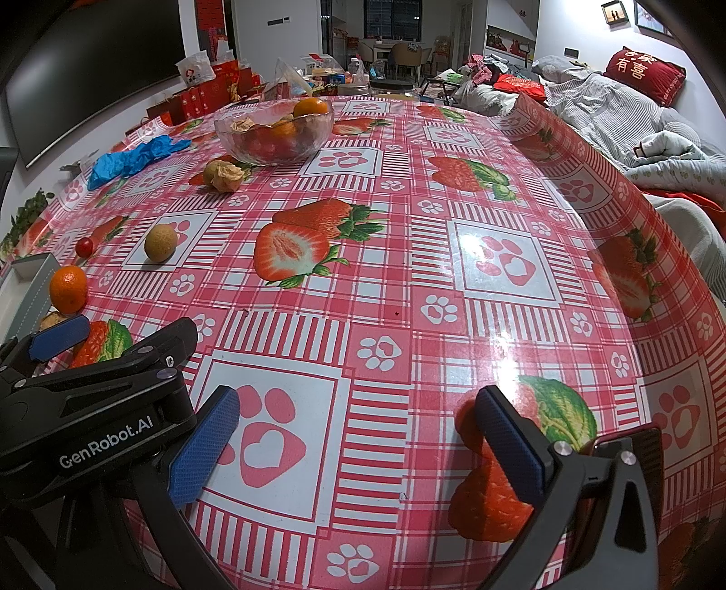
### whats closer to the camera pixel column 501, row 186 or pixel column 372, row 239
pixel column 372, row 239

### Work out which of pixel column 254, row 342 and pixel column 248, row 278 is closer to the camera.
pixel column 254, row 342

### At what distance from the camera does pixel column 289, row 312 appear (centimeters)? Leave out the unit.
14.0

### Between pixel column 372, row 239 and pixel column 215, row 468, how far is it (centimeters)? Leave out the unit.
15.4

